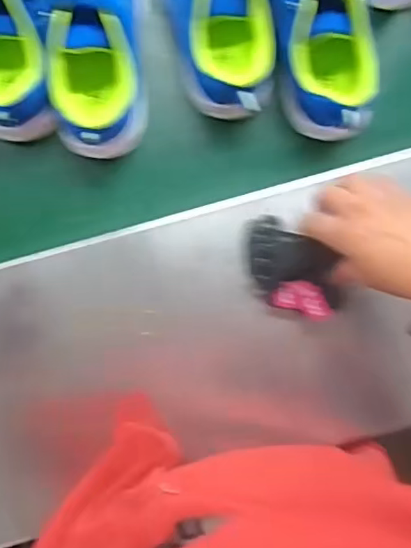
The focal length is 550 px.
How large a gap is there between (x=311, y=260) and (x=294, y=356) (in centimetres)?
10.6

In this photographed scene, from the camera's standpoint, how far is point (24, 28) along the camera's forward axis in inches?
17.60

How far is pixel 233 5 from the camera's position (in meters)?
0.492

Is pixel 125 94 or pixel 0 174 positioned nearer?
pixel 125 94

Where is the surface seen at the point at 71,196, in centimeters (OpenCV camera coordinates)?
(-13.2, -7.7, 53.4)

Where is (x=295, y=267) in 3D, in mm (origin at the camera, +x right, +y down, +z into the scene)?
(79, -7, 496)

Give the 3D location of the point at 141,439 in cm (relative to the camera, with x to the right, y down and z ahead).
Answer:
(-5.3, 13.5, 47.7)

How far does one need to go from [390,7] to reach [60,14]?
323 mm

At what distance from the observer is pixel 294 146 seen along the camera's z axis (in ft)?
1.818

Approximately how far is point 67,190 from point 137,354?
173 millimetres

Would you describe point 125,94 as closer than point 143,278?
Yes

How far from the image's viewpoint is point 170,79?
21.07 inches

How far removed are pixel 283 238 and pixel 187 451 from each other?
21.9cm

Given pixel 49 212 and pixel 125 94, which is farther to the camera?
pixel 49 212

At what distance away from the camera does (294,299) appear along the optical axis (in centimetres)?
50.0

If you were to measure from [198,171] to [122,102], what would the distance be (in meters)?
0.113

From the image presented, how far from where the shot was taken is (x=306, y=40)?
0.464m

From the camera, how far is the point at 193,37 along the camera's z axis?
46.5 cm

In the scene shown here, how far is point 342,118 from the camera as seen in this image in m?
0.467

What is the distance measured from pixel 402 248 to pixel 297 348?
18.4 centimetres

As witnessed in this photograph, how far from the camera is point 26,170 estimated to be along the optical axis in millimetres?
523
